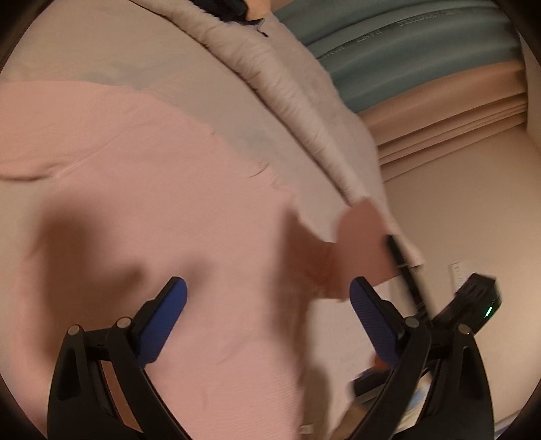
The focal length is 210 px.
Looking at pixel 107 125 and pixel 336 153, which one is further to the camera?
pixel 336 153

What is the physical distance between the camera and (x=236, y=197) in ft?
0.819

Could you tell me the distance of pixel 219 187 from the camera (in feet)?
0.768

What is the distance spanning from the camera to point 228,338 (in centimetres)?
18.1

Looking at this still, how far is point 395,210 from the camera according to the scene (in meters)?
1.194

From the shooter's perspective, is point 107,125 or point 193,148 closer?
point 107,125

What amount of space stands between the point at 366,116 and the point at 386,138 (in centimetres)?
19.2

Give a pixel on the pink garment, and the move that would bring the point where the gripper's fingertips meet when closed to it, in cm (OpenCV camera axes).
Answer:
(135, 210), offset (-11.6, -4.5, 2.2)

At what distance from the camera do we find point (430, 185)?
1.042 meters

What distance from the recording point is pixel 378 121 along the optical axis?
3.296 ft

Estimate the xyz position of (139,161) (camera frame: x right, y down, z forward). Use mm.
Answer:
(-124, -57, 164)

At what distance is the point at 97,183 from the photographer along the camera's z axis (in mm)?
129

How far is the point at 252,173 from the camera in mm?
290

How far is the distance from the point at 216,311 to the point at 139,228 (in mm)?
105

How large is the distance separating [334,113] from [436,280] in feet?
3.335

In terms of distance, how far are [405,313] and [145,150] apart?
125.9 centimetres

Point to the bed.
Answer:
(210,68)

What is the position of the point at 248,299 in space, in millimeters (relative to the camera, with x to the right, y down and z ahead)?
(-23, 85, 217)

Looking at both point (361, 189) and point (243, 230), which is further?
point (361, 189)
